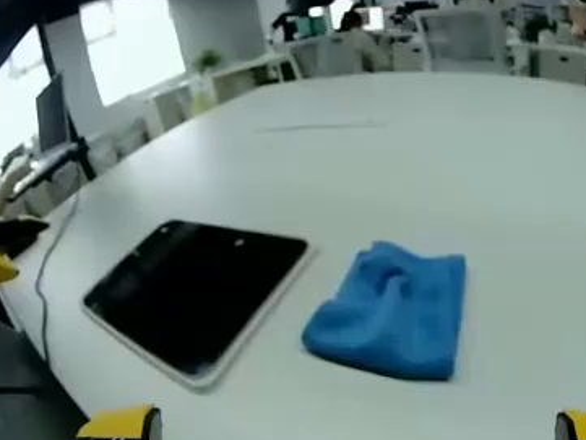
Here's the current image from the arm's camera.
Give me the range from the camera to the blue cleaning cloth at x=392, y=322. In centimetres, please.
20.7 cm.
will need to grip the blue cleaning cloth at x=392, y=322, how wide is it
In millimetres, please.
Something like 88 mm.
